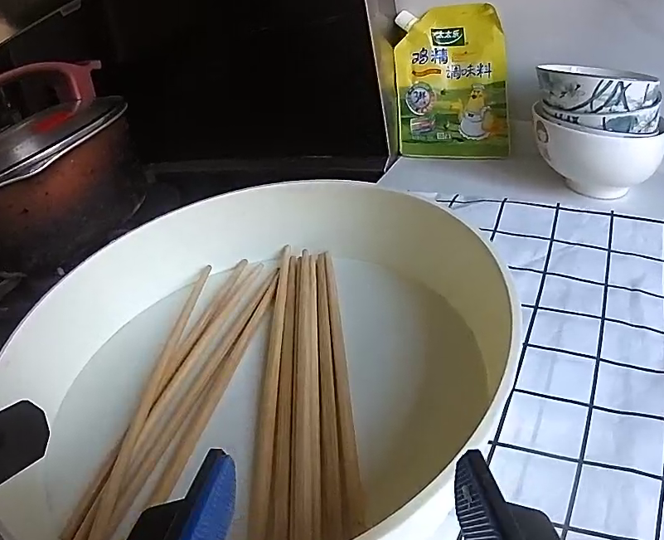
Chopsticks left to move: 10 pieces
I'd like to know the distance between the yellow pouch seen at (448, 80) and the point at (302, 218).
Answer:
Best guess: 281 millimetres.
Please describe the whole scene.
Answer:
A large pale pan with wooden chopsticks in it fills the middle of the view. Behind it are a yellow pouch with a white cap and a stack of bowls, with a checked white cloth to the right. A reddish-brown pot with a lid sits on the left.
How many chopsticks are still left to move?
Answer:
10 pieces
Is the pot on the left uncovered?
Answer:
No, it has a lid on it.
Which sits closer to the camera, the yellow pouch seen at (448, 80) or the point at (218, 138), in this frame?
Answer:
The yellow pouch seen at (448, 80) is closest.
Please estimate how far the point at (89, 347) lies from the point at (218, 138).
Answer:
My estimate is 385 millimetres.
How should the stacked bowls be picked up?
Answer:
Gently and upright, supporting the bottom bowl.
